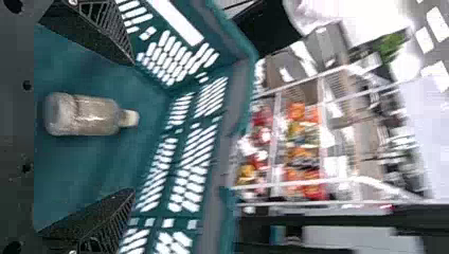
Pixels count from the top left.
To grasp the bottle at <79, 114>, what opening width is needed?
Approximately 6.2 cm.
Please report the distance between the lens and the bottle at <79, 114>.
Approximately 35.1 cm.
